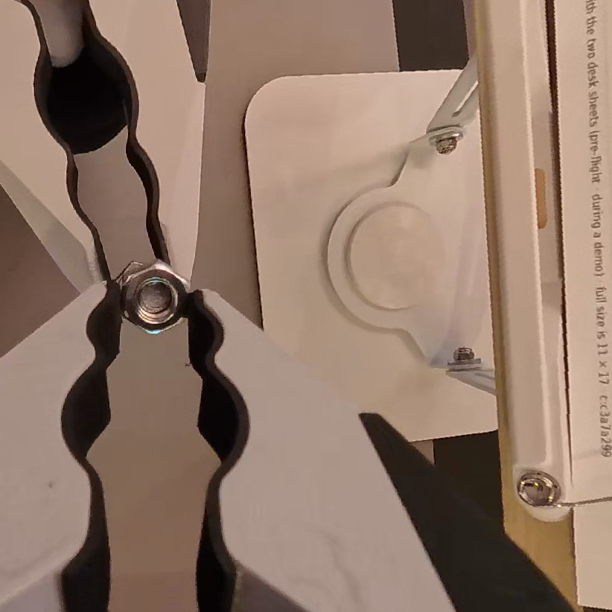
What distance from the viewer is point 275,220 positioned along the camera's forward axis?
37.1 cm

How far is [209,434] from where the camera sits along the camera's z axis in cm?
10.8

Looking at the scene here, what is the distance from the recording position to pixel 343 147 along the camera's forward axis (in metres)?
0.391

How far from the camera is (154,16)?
0.172m

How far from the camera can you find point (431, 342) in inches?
15.73

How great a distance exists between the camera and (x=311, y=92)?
1.265 feet
